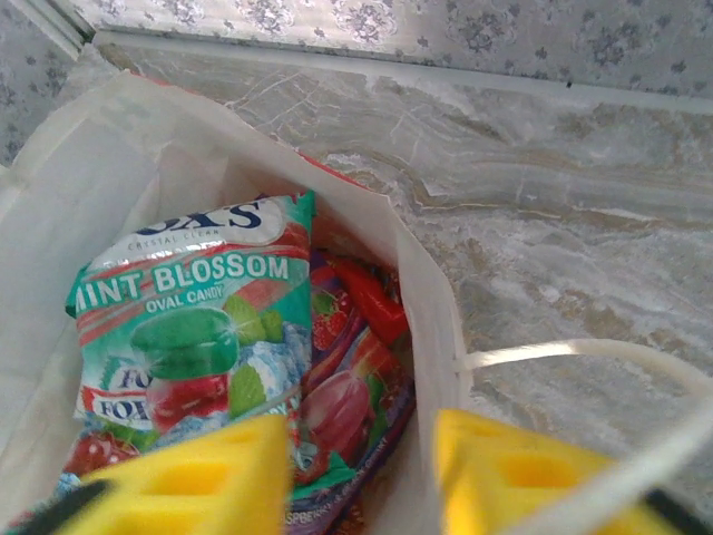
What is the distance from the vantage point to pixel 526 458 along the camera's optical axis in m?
0.071

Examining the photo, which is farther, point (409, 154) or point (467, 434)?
point (409, 154)

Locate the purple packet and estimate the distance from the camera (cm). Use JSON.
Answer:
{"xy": [358, 401], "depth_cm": 22.6}

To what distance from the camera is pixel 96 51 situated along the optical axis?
560 millimetres

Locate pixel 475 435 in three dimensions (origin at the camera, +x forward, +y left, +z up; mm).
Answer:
(78, -21, -30)

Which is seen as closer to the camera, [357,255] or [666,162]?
[357,255]

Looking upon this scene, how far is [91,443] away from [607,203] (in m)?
0.401

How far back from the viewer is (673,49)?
36.5 cm

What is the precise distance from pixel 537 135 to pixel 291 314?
325 millimetres

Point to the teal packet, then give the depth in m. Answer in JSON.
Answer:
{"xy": [188, 323], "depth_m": 0.184}

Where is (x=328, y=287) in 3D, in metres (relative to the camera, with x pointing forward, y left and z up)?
(0.238, 0.016, -0.010)

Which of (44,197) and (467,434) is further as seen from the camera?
(44,197)

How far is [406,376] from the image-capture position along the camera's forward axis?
0.860ft

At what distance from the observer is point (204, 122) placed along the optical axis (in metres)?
0.203

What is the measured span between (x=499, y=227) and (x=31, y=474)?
0.358 meters

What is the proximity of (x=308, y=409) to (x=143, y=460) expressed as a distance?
0.468ft

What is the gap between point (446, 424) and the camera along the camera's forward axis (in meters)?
0.085

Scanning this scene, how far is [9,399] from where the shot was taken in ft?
0.602

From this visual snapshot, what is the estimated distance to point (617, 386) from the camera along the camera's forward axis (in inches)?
13.12
